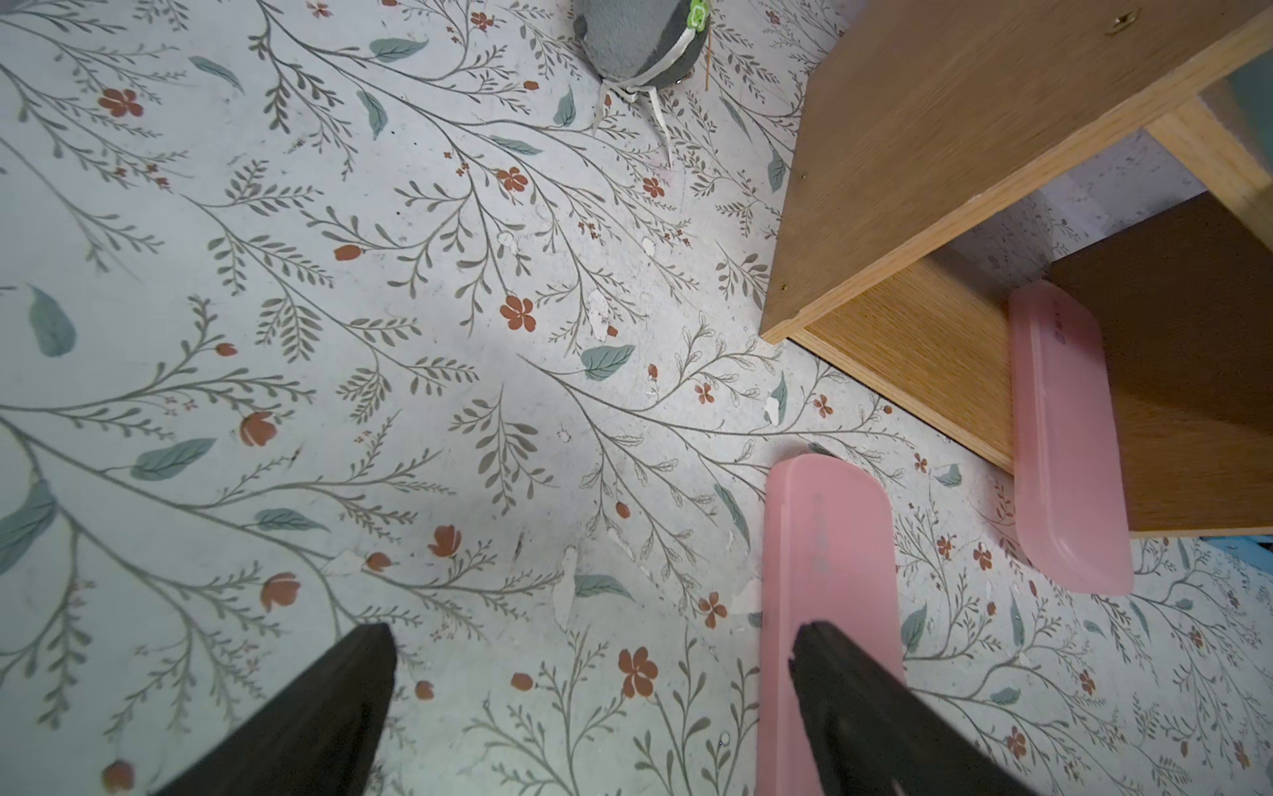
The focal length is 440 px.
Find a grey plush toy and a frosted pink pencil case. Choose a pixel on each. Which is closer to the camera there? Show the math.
Grey plush toy: at (643, 40), depth ~ 24.4 cm
Frosted pink pencil case: at (1071, 507), depth ~ 27.1 cm
Comparison: 24.4 < 27.1
Answer: grey plush toy
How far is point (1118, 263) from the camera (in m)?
0.38
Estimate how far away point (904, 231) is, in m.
0.19
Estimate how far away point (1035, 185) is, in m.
0.15
